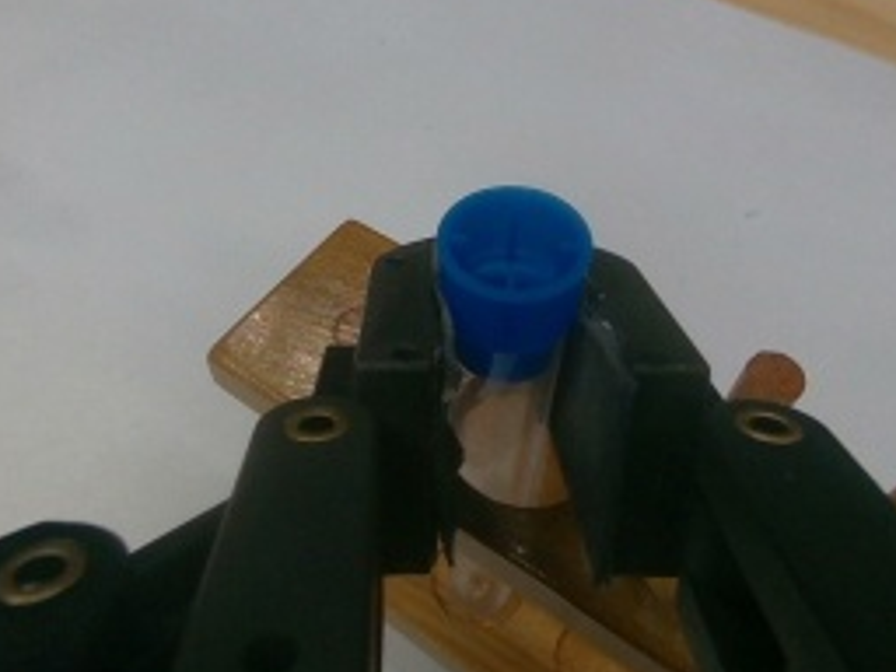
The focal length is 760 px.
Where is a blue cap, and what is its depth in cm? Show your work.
Location: (512, 246)
Edges: (489, 372), (525, 190)
Span in pixels = sqrt((525 - 489)**2 + (372 - 190)**2) = 186 px
Physical span ~ 2.0 cm
Distance = focal length * physical span / span in pixels = 760 * 2.0 / 186 = 8.2 cm
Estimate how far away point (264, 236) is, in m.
0.243
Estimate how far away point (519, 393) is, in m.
0.084
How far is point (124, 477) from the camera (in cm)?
19.2
